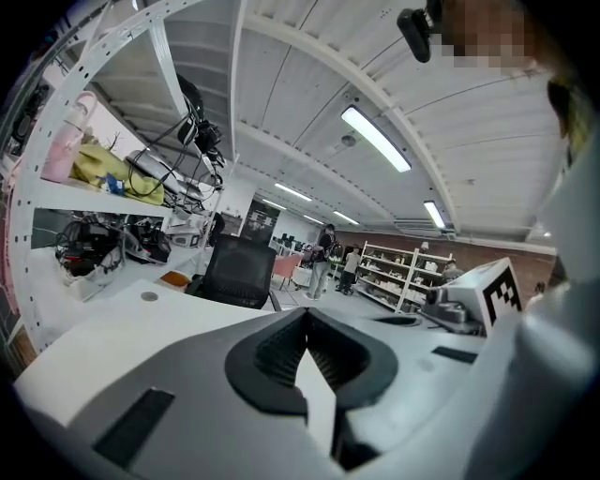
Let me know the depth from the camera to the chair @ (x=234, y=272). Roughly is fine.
The camera is 97 centimetres from the chair @ (x=234, y=272).
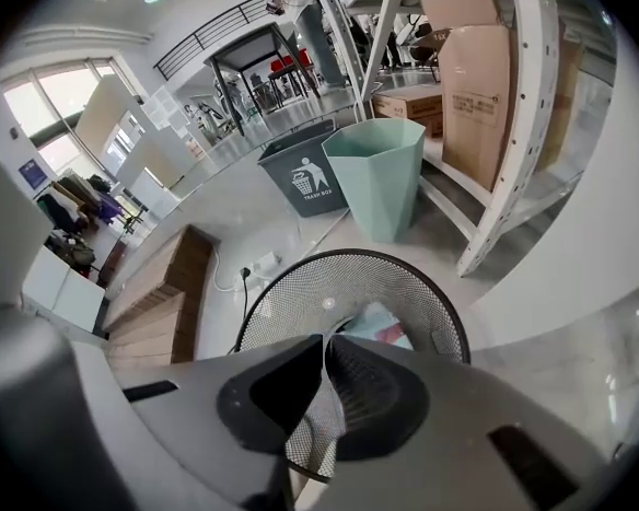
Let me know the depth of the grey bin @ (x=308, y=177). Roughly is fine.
The camera is 51 centimetres from the grey bin @ (x=308, y=177).
